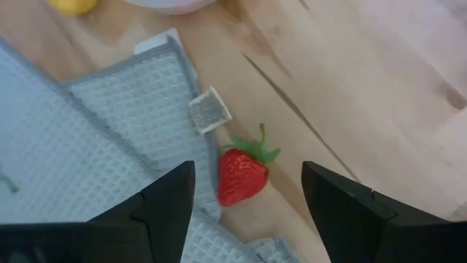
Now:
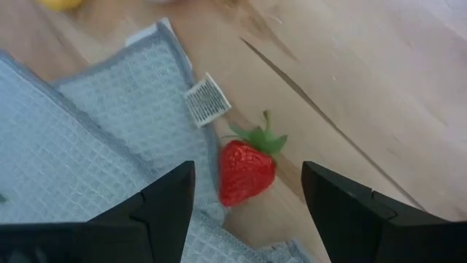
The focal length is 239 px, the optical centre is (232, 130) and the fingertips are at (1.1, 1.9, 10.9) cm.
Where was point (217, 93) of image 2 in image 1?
[220, 104]
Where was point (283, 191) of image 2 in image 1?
[274, 194]
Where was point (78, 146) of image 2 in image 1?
[87, 144]
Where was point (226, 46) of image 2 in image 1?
[229, 60]
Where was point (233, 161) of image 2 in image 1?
[232, 168]
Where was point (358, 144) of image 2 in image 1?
[341, 157]
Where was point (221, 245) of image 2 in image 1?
[217, 239]
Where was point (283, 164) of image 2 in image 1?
[275, 172]
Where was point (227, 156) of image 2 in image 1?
[226, 163]
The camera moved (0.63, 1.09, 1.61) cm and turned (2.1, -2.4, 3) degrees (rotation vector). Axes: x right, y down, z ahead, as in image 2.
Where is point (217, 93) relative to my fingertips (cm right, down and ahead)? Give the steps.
Same point in image 1: (220, 104)
Lens distortion: small
Corrected for the turn = (220, 104) rotated by (-2.1, 2.4, -3) degrees = (229, 113)
Parallax in y = 113 − 93 = 20 px
Pixels from centre = 113 − 130 = -17 px
Depth = (focal length × move down − pixels from centre × move ahead) ÷ parallax = (239 × 1.09 − (-17) × 1.61) ÷ 20 = (260.51 − (-27.37)) ÷ 20 = 287.88 ÷ 20 = 14.4 cm
Right of the camera = (x − centre x) × depth ÷ focal length = (217 − 232) × 14.4 ÷ 239 = -0.9 cm
Down from the camera = (y − centre y) × depth ÷ focal length = (93 − 130) × 14.4 ÷ 239 = -2.2 cm
From the fingertips = (right, down, depth) − fingertips = (-0.9, -2.2, 14.4) − (1.1, 1.9, 10.9) = (-2.0, -4.1, 3.5) cm
Between the fingers? no
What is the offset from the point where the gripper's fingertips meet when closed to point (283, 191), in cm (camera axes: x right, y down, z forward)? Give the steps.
Same point in image 1: (274, 194)
Lens distortion: small
Corrected for the turn = (274, 194) rotated by (-2.1, 2.4, -3) degrees = (288, 201)
Parallax in y = 201 − 191 = 10 px
Pixels from centre = 201 − 130 = 71 px
Depth = (focal length × move down − pixels from centre × move ahead) ÷ parallax = (239 × 1.09 − 71 × 1.61) ÷ 10 = (260.51 − 114.31) ÷ 10 = 146.2 ÷ 10 = 14.6 cm
Right of the camera = (x − centre x) × depth ÷ focal length = (283 − 232) × 14.6 ÷ 239 = 3.1 cm
Down from the camera = (y − centre y) × depth ÷ focal length = (191 − 130) × 14.6 ÷ 239 = 3.7 cm
From the fingertips = (right, down, depth) − fingertips = (3.1, 3.7, 14.6) − (1.1, 1.9, 10.9) = (2.0, 1.8, 3.7) cm
Between the fingers? no
